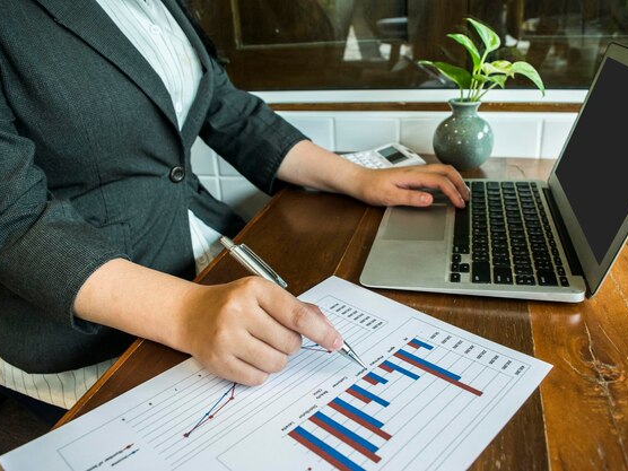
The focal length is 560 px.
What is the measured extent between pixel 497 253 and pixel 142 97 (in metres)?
0.48

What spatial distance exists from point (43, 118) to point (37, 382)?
34cm

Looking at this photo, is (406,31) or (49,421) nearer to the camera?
(49,421)

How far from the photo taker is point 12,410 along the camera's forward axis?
0.80 m

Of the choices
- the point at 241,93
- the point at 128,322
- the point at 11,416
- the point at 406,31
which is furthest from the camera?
the point at 406,31

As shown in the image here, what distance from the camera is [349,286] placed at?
640mm

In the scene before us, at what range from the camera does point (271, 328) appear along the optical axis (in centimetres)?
49

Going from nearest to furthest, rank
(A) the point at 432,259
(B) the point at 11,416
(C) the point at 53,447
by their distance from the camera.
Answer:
1. (C) the point at 53,447
2. (A) the point at 432,259
3. (B) the point at 11,416

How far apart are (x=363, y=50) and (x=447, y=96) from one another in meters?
0.22

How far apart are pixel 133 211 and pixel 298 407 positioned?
1.39 feet

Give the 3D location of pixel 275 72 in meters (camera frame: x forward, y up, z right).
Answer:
(1.30, 0.38, -0.09)

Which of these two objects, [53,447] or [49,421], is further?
[49,421]

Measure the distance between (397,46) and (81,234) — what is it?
87cm

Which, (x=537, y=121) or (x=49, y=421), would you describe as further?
(x=537, y=121)

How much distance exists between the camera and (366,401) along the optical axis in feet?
1.51

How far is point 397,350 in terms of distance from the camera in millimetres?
522

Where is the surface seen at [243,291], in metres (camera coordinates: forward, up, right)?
(0.50, -0.05, -0.06)

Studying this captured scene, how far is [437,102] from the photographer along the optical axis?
1.19 m

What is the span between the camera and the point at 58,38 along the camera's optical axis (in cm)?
66

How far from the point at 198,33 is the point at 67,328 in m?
0.53

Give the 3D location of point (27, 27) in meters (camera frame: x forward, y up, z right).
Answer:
(0.64, 0.24, -0.32)

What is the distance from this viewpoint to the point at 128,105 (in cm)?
71

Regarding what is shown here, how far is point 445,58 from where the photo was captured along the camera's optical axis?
120cm
